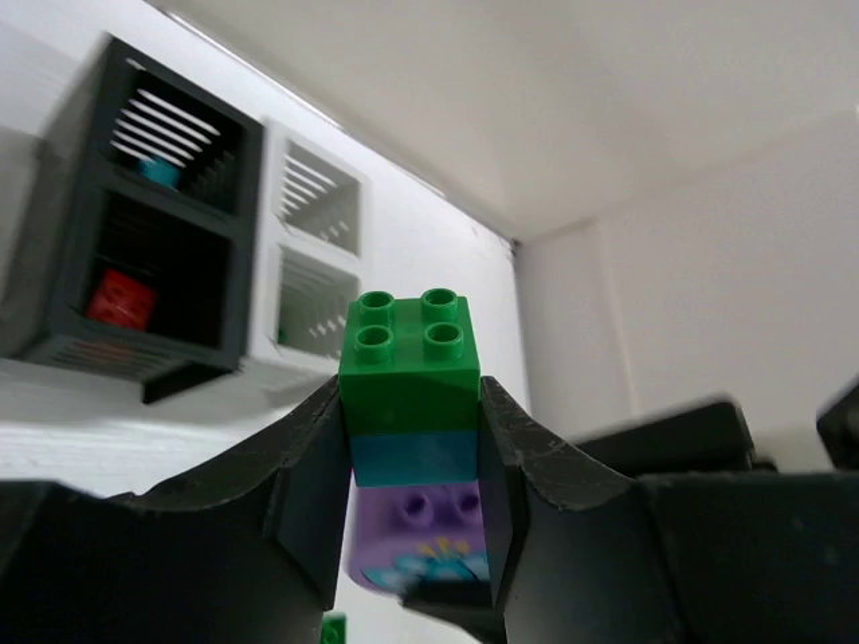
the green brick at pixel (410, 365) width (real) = 3 cm
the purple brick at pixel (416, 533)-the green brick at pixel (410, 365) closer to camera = The green brick
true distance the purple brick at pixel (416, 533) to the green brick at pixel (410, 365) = 6 cm
